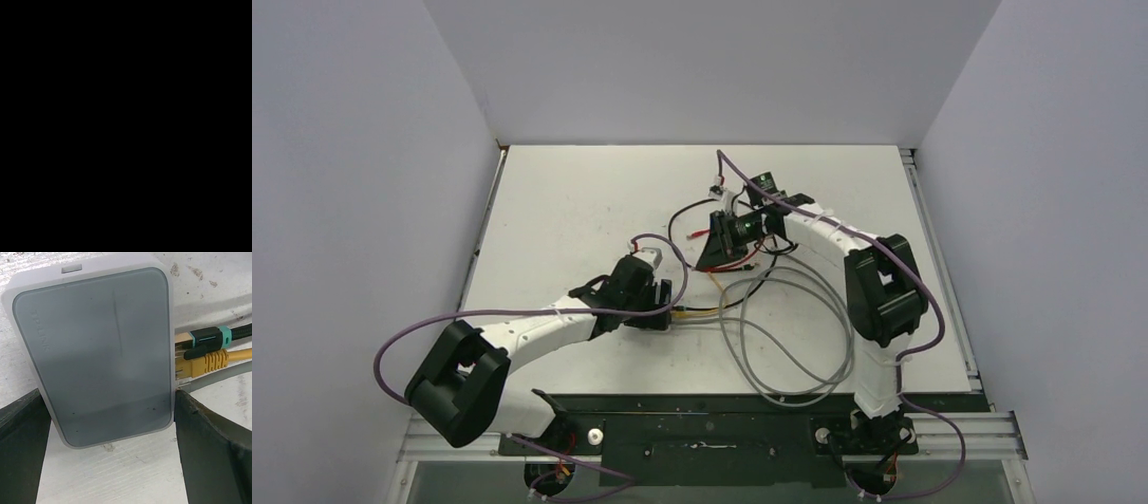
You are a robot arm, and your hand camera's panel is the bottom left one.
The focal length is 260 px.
Does the switch @ (95, 350) stretch wider than 0.032 m?
A. No B. Yes
B

Estimate depth: the switch @ (95, 350).
A. 0.190 m B. 0.073 m C. 0.118 m D. 0.046 m
C

